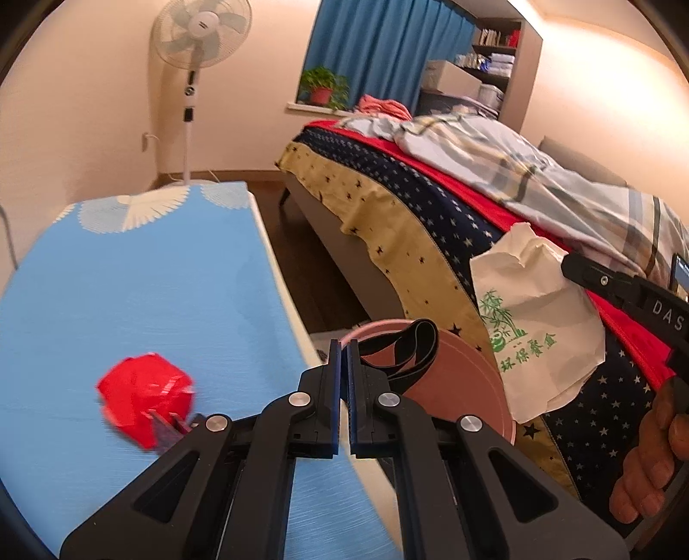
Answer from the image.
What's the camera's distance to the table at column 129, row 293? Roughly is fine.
24 cm

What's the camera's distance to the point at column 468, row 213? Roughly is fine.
35 cm

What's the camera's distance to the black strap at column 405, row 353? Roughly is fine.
15 cm

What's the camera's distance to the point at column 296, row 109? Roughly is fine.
129 cm

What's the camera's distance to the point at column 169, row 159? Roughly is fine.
114 cm

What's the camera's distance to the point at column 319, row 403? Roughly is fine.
8 cm

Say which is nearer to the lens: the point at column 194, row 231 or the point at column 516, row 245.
The point at column 516, row 245

